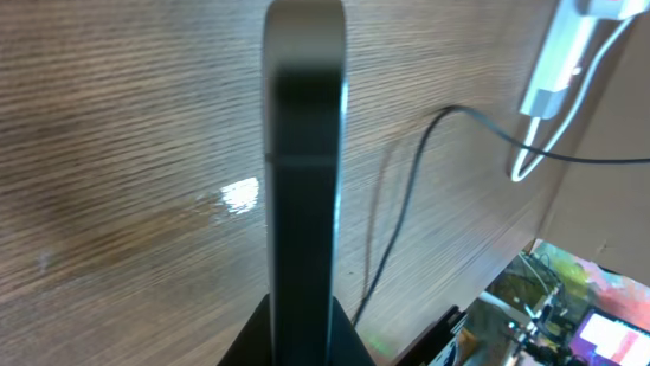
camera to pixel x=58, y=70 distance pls Pixel x=58, y=70 sits about 10.4 centimetres away.
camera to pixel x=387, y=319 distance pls Pixel x=387, y=319 sits about 39.6 centimetres away.
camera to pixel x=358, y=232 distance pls Pixel x=358, y=232 sits about 27.1 centimetres away.
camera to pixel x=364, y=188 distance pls Pixel x=364, y=188 sits about 25.1 centimetres away.
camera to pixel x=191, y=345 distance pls Pixel x=191, y=345 sits about 19.4 centimetres away.
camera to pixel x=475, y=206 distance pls Pixel x=475, y=206 sits about 44.6 centimetres away.
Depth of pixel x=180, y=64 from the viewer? Close to 12.9 centimetres.
